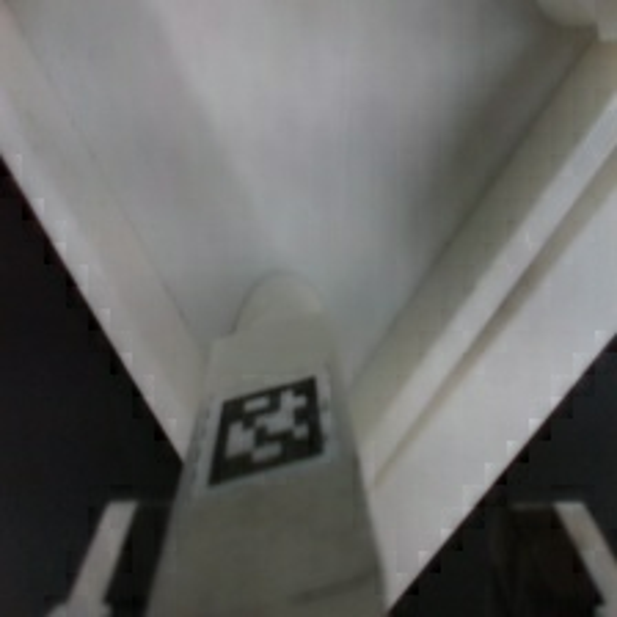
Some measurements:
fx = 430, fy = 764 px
greater camera distance (the spot at pixel 601,331, the spot at pixel 114,483): spot at pixel 114,483
more remote of the spot at pixel 141,320 and the spot at pixel 56,400: spot at pixel 56,400
measured depth of the spot at pixel 293,45 (mm): 128
